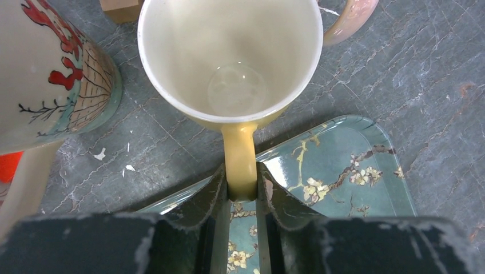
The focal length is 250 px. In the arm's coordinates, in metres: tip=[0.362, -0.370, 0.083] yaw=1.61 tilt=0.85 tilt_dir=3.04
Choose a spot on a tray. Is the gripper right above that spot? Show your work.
Tray: at (354, 166)
Where the gripper would land: (243, 168)
Error right in the picture ≈ 0.116 m
Error up in the picture ≈ -0.013 m
Picture right, in the arm's axes = (cos(yaw), sin(yaw)) = (cos(1.61), sin(1.61)) = (-0.039, 0.999)
Picture up, in the arm's axes = (-sin(yaw), cos(yaw)) = (-0.999, -0.039)
Move = error right × picture right + error up × picture up = 0.116 × (-0.039, 0.999) + (-0.013) × (-0.999, -0.039) = (0.008, 0.116) m
Goal = tip + move = (0.362, -0.370) + (0.008, 0.116) = (0.370, -0.254) m
Length of the move = √(0.008² + 0.116²) = 0.116 m
Lined up (within 0.02 m)? 0.116 ≥ 0.02, so no
